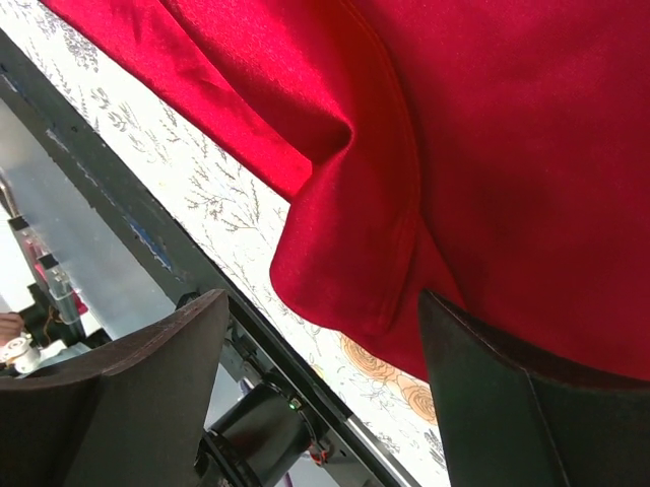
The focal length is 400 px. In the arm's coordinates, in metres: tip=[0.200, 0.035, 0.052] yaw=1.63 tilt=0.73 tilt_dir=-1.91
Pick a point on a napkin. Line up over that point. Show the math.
Napkin: at (345, 244)
Going straight down, the gripper lands at: (321, 299)
Offset right in the image ≈ 0.004 m
Offset up in the image ≈ 0.023 m
Image right, in the arm's axes = (cos(yaw), sin(yaw)) = (cos(1.63), sin(1.63)) = (-0.059, 0.998)
Image up, in the arm's axes = (-sin(yaw), cos(yaw)) = (-0.998, -0.059)
Move = offset right * image right + offset up * image up = 0.004 * (-0.059, 0.998) + 0.023 * (-0.998, -0.059) = (-0.023, 0.003) m
Goal = tip + move = (0.200, 0.035) + (-0.023, 0.003) = (0.177, 0.038) m
Length of the move = sqrt((-0.023)^2 + 0.003^2) = 0.023 m
Lined up to begin with (within 0.02 m)? 0.023 >= 0.02, so no
